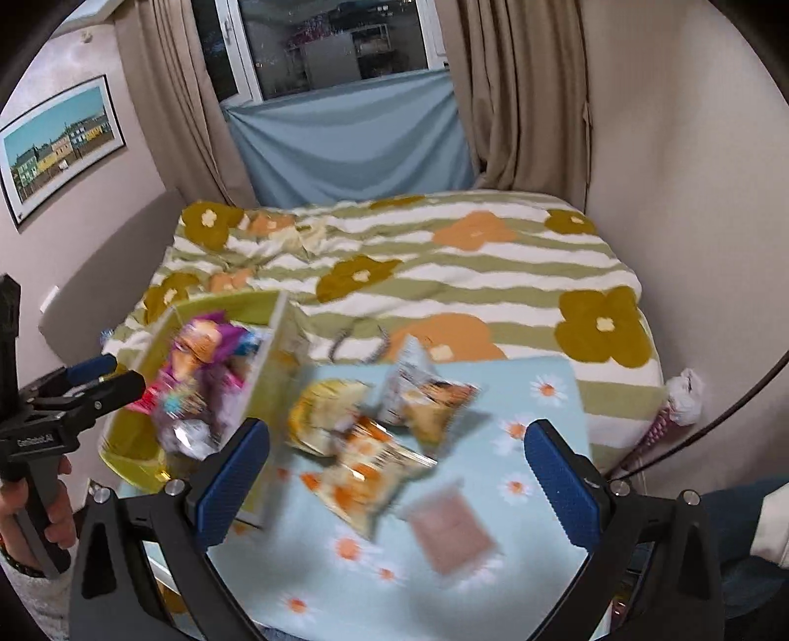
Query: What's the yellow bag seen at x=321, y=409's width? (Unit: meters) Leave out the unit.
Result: 0.070
